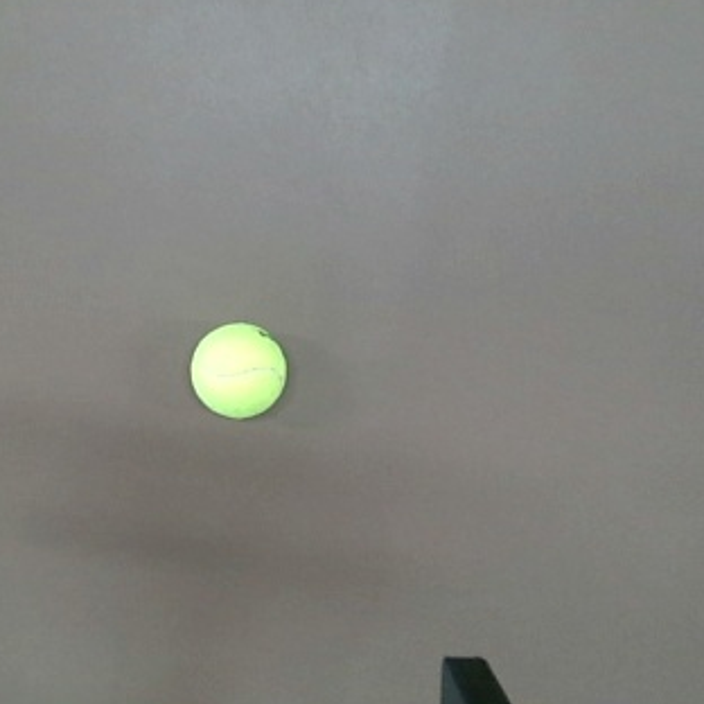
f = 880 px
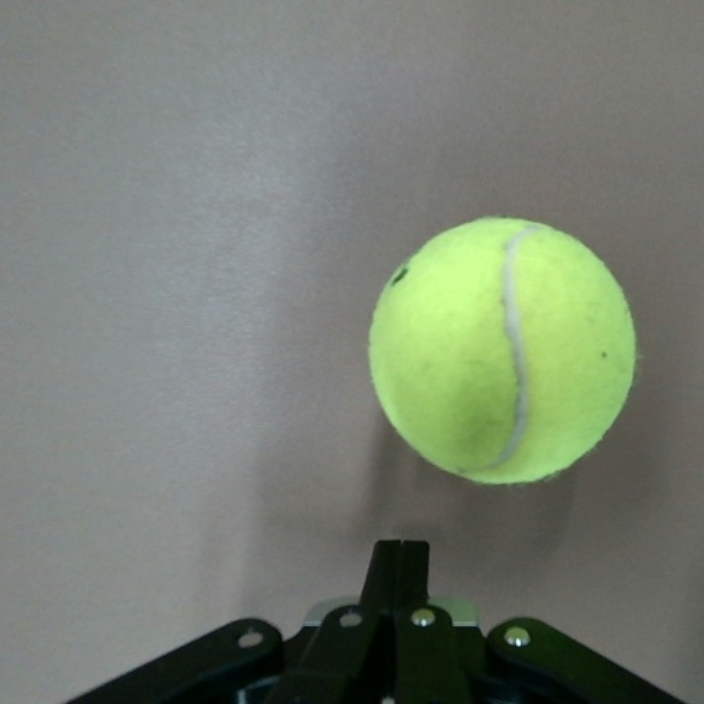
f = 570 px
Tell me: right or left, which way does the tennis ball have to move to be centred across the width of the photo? left
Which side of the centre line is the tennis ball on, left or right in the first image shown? left
